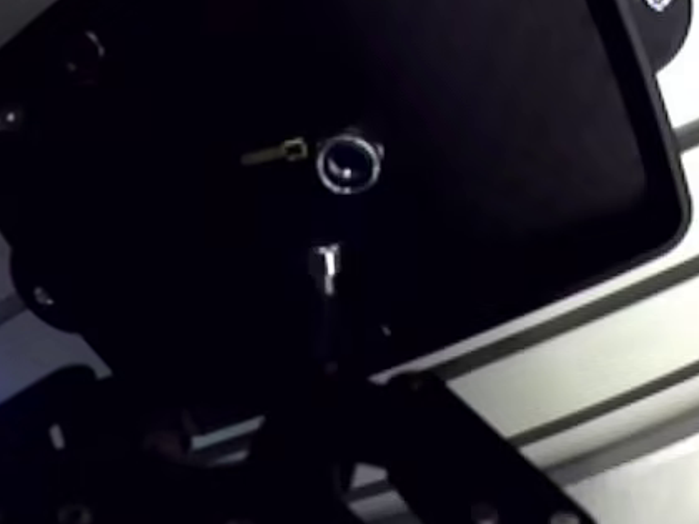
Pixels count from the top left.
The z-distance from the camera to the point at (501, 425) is 246 mm.
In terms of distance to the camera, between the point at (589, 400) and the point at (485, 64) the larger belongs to the point at (589, 400).
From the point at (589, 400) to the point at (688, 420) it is 51 mm.
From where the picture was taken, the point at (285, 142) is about 184 mm away.
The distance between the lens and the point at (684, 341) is 220 mm.
